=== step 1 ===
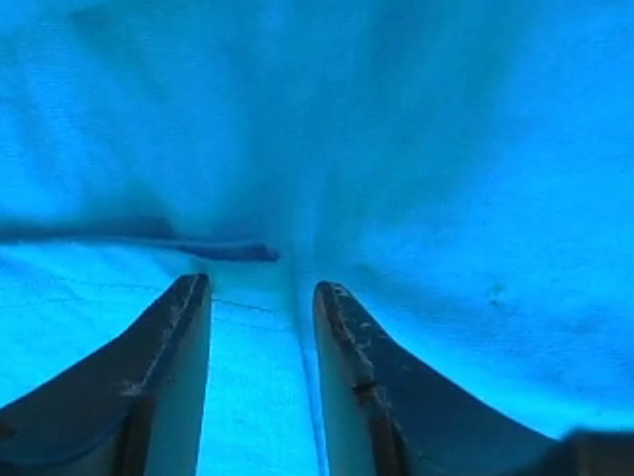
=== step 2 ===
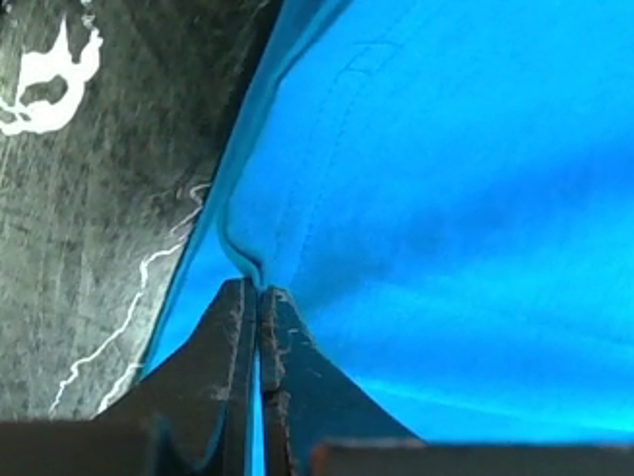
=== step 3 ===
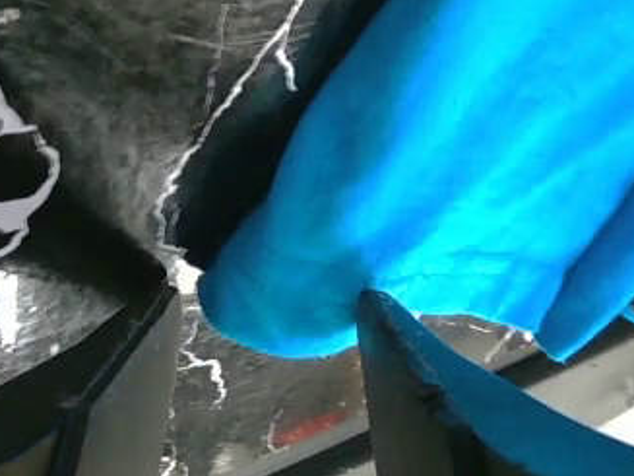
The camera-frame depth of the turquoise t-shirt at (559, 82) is 15.2 centimetres.
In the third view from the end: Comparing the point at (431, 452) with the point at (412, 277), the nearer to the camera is the point at (431, 452).
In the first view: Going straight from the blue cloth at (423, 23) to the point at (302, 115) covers 2.8 centimetres.
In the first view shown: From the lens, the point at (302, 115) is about 14.3 centimetres away.
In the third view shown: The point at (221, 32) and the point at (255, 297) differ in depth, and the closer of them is the point at (221, 32).
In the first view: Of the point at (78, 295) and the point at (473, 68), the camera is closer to the point at (473, 68).
